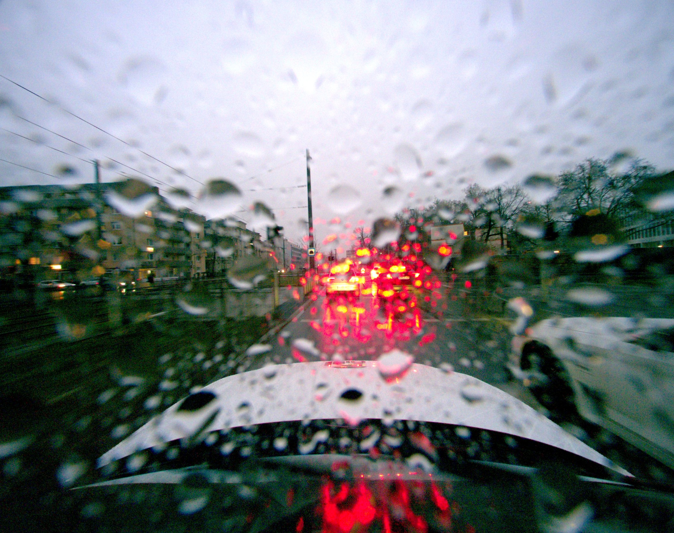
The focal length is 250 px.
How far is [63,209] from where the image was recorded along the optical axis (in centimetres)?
4473

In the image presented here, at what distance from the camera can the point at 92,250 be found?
44681 mm

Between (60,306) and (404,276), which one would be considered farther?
(60,306)

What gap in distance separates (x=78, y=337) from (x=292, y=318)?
15.5ft

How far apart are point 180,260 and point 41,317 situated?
5272cm

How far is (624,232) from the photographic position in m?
45.3

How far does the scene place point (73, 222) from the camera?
149ft

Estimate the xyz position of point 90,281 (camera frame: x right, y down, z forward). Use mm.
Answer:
(-40143, 2605, 40353)

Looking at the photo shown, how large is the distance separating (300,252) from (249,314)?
11.1 meters

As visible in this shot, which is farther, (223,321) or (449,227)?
(449,227)

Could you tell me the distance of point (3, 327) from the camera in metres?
7.62

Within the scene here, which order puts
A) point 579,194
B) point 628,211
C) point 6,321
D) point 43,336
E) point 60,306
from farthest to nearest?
1. point 579,194
2. point 628,211
3. point 60,306
4. point 6,321
5. point 43,336

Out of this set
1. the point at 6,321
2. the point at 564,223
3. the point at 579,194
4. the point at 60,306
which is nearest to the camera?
the point at 6,321

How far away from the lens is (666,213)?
3806 centimetres

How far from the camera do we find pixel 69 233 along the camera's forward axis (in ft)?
142

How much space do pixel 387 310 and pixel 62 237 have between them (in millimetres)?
61754

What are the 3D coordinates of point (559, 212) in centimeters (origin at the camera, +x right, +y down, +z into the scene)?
(4023, -951, 4654)

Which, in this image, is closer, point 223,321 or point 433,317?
point 223,321

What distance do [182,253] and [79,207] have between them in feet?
58.4

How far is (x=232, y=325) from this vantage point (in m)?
6.20

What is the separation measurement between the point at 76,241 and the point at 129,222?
11207 millimetres

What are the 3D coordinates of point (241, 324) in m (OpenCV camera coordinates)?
(-2.54, 1.49, 6.41)

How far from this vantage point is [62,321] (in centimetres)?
828
